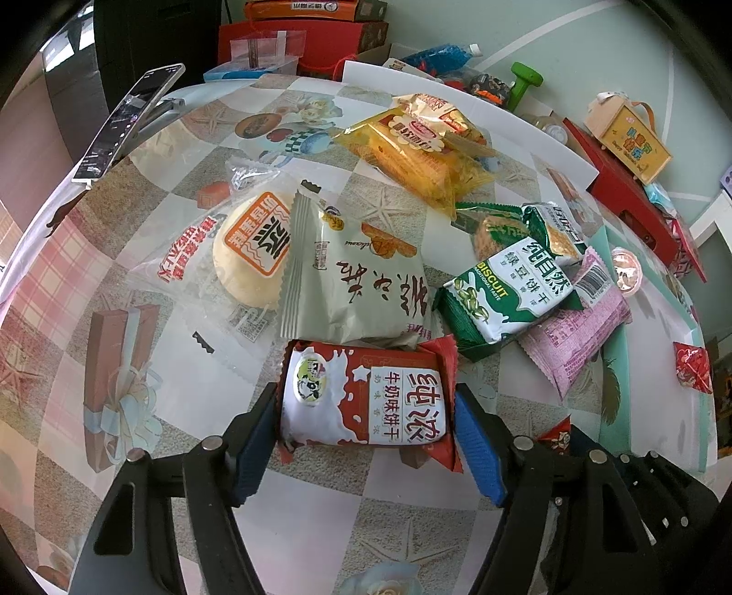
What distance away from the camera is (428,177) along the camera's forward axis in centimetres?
16.8

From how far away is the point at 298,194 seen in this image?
115mm

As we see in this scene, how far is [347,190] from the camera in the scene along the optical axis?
0.186 metres

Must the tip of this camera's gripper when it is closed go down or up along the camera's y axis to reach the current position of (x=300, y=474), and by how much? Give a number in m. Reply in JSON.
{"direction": "down", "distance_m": 0.036}

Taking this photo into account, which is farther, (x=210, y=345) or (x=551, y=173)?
(x=551, y=173)

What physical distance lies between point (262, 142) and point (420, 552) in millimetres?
305

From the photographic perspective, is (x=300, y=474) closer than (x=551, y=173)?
Yes

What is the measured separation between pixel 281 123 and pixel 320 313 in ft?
0.716

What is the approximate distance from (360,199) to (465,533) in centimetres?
21.4

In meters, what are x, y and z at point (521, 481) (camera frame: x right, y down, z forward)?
(0.042, 0.045, 0.057)

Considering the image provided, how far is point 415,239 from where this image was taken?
0.581 ft

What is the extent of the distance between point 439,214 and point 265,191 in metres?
0.132

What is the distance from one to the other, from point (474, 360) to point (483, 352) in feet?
0.038

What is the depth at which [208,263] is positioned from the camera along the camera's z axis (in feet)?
0.318

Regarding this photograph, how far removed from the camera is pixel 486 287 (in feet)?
0.431

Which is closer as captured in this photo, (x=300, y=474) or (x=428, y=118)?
(x=300, y=474)

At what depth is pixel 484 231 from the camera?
17.0 cm

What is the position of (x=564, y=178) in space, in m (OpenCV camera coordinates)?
(0.268, -0.184, 0.275)

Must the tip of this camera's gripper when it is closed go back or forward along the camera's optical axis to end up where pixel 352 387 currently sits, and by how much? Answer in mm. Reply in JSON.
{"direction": "back", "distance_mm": 24}

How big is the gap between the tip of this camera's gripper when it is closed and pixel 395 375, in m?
0.025

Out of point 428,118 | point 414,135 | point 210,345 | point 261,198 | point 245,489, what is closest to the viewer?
point 245,489

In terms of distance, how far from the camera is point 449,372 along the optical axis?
0.115 m

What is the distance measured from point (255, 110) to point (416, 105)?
0.538ft

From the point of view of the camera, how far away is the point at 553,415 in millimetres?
140

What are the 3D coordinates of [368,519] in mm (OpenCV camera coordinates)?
(2, 93, 105)

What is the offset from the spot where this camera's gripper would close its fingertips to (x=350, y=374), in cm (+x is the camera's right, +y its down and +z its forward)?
(-0.5, -1.1, -2.2)

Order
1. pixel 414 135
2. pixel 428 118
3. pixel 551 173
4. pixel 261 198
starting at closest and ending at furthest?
pixel 261 198
pixel 414 135
pixel 428 118
pixel 551 173
